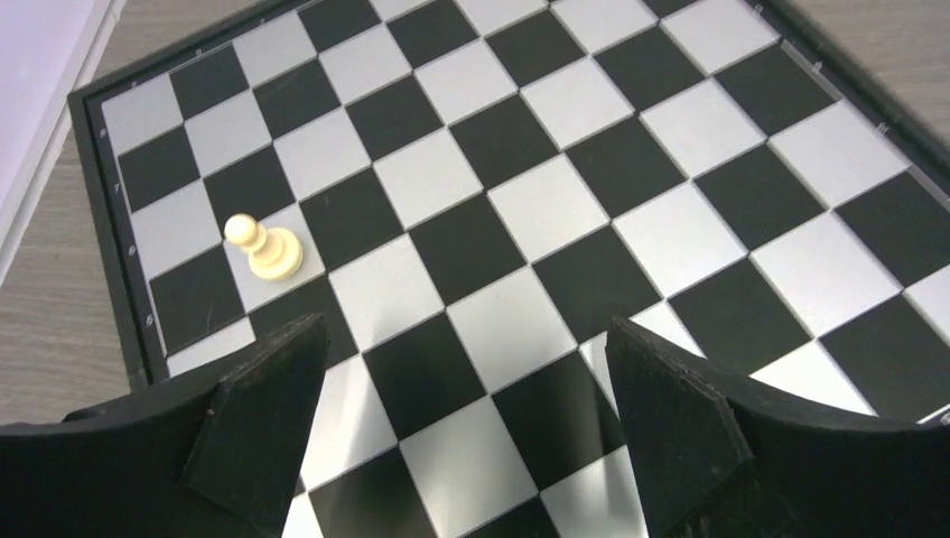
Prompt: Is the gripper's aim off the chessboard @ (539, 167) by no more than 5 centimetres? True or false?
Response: true

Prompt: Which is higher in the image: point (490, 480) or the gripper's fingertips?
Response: the gripper's fingertips

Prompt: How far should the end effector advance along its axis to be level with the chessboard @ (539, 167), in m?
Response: 0.075 metres

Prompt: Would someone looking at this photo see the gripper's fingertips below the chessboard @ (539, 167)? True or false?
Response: true

